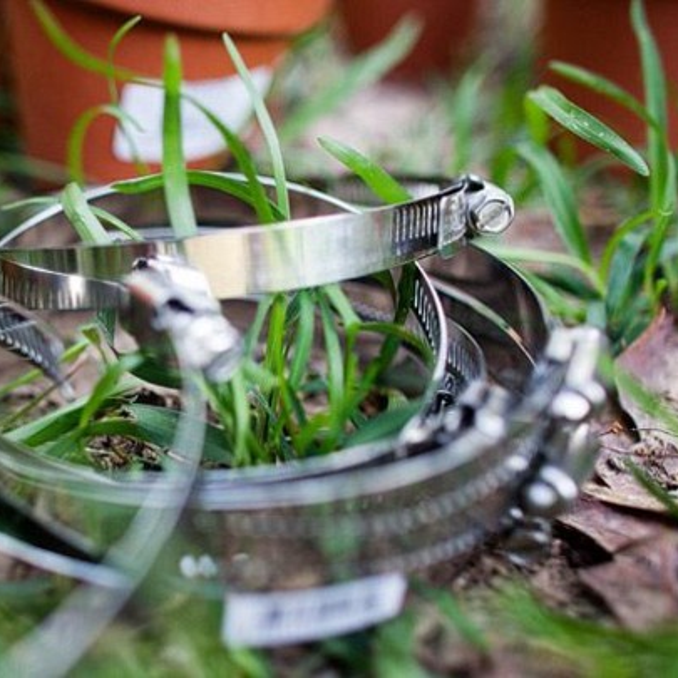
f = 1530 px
Comparing the green grass blade at x=174, y=144 with the white plastic tag at x=310, y=611, the nearer to the camera is the white plastic tag.
From the viewpoint of this photo, the large stainless steel hose clamp at x=342, y=489 is 24.2 cm away.
The point at x=563, y=385 is at a depth of 26.2 cm.
The estimated depth of the point at x=667, y=544 from the camera is 27.1 cm.
The point at x=451, y=531 is at a depth of 25.3 cm.
The image puts the point at x=10, y=516 at a depth of 26.7 cm.
From the white plastic tag at x=310, y=611 to the large stainless steel hose clamp at x=342, y=489 it is 2.0 cm.
